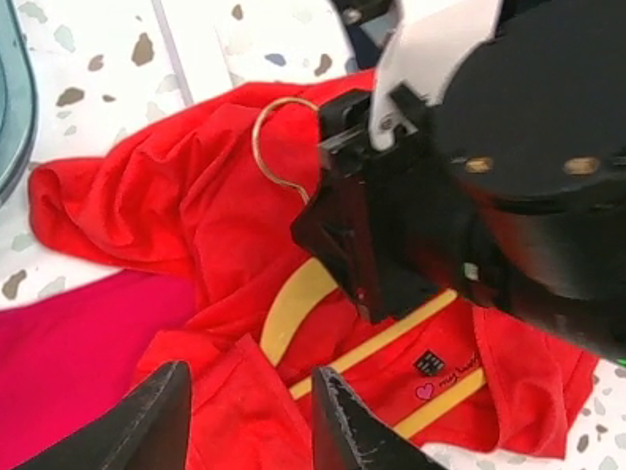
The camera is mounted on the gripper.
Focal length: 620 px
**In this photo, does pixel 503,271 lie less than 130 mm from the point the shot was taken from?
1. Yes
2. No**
2.

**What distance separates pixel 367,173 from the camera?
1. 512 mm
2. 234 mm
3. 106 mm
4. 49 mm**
2.

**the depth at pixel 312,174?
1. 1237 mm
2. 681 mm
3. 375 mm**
3.

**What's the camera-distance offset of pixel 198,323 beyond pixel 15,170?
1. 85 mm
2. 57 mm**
2.

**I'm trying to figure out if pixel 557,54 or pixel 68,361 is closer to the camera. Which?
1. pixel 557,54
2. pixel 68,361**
1.

